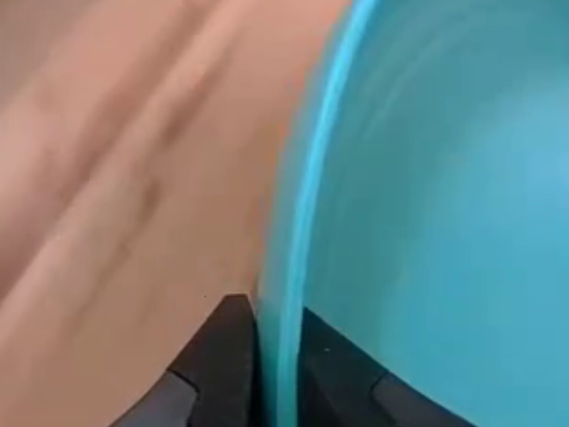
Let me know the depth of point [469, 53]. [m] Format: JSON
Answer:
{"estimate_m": 0.154}
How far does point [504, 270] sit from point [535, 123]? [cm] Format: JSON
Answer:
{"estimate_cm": 4.2}
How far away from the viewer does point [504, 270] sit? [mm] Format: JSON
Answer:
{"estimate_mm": 167}
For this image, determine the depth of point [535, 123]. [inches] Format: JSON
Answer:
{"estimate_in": 6.8}
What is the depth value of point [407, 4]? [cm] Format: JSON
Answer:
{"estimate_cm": 13.5}
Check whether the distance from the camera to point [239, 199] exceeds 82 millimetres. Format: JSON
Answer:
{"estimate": true}
